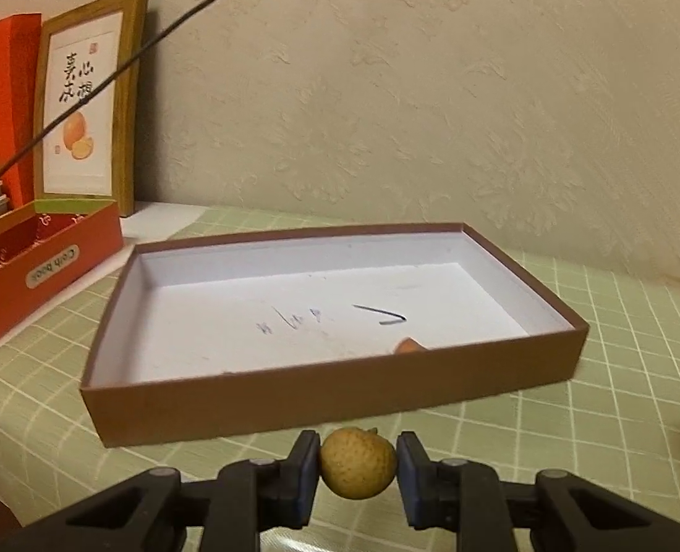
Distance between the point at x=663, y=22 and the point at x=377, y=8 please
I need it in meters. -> About 0.341 meters.
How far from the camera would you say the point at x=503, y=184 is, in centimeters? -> About 52.6 centimeters.
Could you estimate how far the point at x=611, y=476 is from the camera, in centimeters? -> About 21.9 centimeters.
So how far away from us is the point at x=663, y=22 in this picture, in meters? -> About 0.374 meters.
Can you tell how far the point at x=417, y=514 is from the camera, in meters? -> About 0.096 meters.
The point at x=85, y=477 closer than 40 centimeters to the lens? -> Yep.
